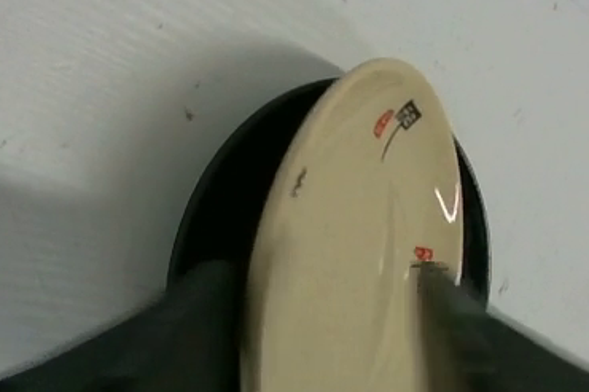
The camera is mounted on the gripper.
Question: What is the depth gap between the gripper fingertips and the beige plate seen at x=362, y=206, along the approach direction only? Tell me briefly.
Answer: 3.3cm in the pointing direction.

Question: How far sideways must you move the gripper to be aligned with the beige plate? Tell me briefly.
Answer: About 1.1cm right.

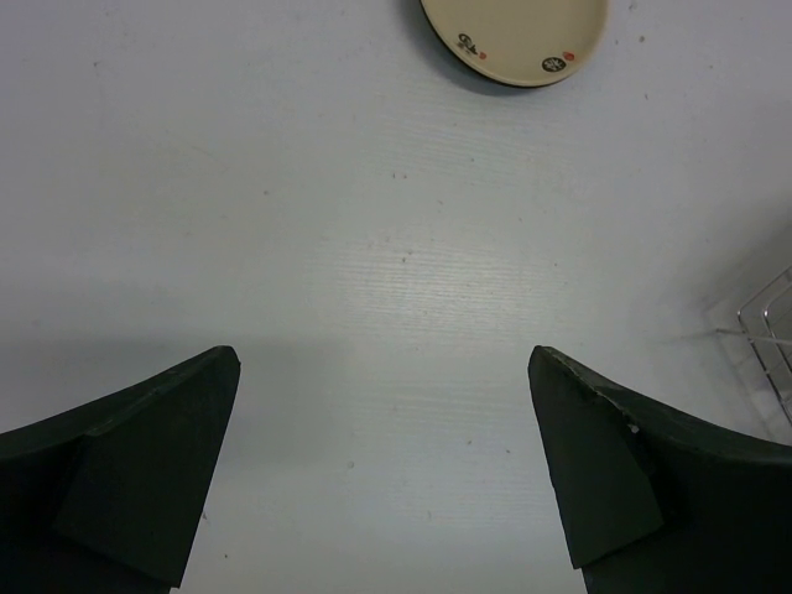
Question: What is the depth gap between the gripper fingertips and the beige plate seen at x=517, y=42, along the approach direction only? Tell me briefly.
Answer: 28.2cm in the pointing direction.

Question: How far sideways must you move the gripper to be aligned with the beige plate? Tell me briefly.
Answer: About 9.1cm right.

